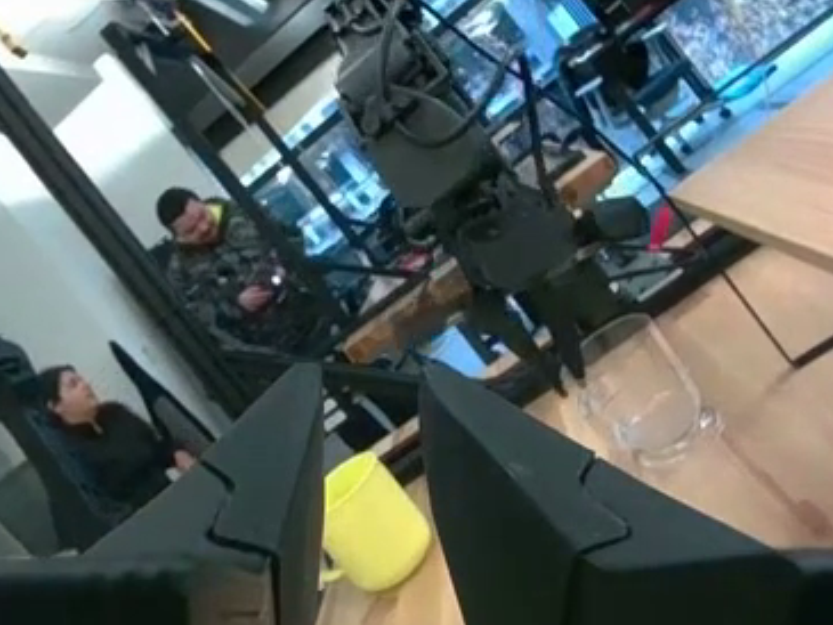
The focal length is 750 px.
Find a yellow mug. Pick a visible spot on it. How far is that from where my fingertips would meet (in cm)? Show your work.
Where the fingertips would meet: at (389, 394), depth ~ 10.9 cm
Yellow mug: at (375, 530), depth ~ 61.2 cm
Forward = object depth - fingertip depth = 61.2 - 10.9 = 50.3 cm
Right of the fingertips ~ 3.7 cm
Down from the fingertips ~ 19.8 cm
Distance = sqrt(forward**2 + right**2 + down**2) = sqrt(50.3**2 + 3.7**2 + 19.8**2) = 54.2 cm
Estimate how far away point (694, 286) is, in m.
0.713
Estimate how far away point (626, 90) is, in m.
3.796
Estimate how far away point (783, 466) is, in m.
0.421
